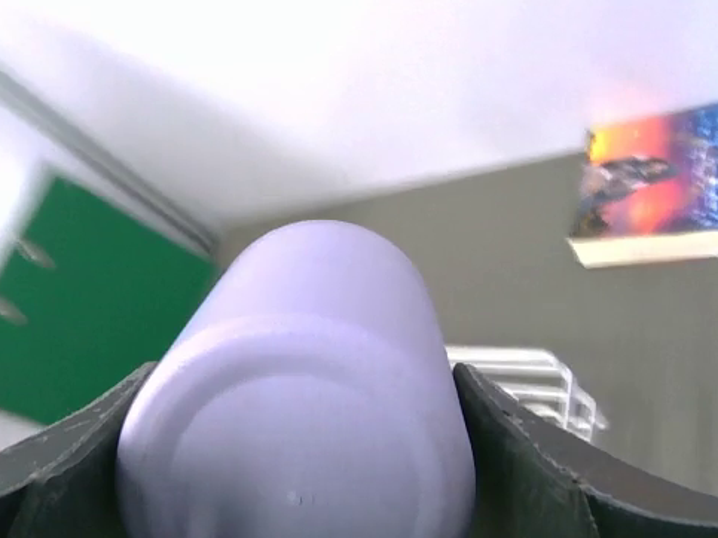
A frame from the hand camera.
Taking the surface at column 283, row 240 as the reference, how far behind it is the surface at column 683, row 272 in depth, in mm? 348
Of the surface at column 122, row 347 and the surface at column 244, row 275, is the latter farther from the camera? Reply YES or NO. NO
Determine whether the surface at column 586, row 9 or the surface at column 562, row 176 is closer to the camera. surface at column 586, row 9
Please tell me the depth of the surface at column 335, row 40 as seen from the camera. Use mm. 594
